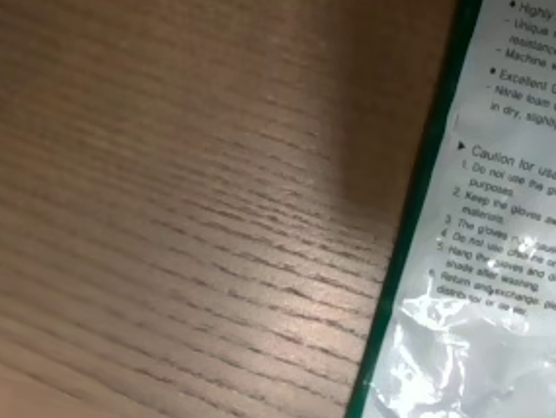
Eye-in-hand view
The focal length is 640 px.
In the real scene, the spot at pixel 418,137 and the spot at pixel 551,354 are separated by 6.4 cm, point to point.
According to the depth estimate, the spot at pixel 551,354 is 14.7 cm from the camera.
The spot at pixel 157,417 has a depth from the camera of 19.3 cm.
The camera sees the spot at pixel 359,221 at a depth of 16.6 cm.
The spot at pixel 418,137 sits 15.7 cm from the camera.
